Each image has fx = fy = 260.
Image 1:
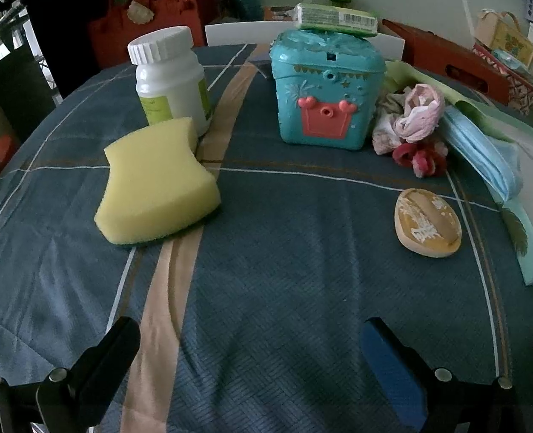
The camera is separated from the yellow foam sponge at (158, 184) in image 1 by 0.143 metres.
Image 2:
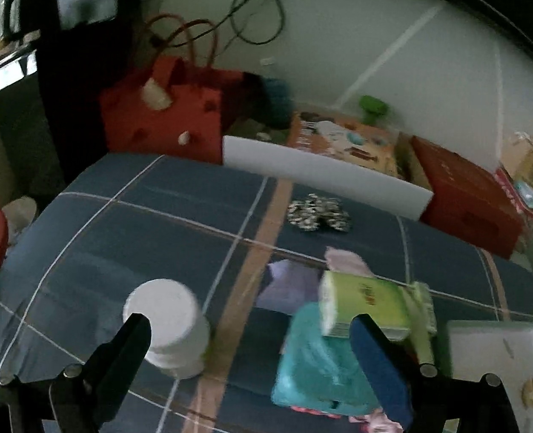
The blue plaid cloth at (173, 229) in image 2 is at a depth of 0.322 metres.
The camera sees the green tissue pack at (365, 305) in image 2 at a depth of 0.158 metres.
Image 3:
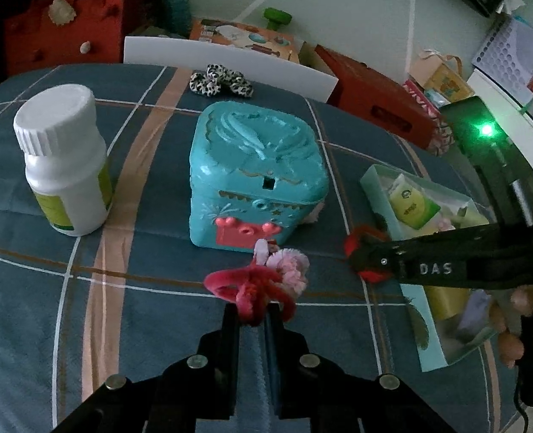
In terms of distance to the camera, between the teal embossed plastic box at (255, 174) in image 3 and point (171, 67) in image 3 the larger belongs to point (171, 67) in image 3.
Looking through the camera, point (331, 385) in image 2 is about 0.140 metres away.
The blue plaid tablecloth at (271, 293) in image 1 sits 0.133 metres from the camera.
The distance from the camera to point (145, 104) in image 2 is 0.452 metres.
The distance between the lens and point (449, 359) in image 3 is 0.196 metres.
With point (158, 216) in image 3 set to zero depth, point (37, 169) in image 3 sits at -0.089 metres.
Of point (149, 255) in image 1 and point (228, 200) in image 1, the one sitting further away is point (228, 200) in image 1.
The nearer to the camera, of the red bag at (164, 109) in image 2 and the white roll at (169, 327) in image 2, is the white roll.
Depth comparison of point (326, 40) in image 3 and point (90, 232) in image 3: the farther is point (326, 40) in image 3.
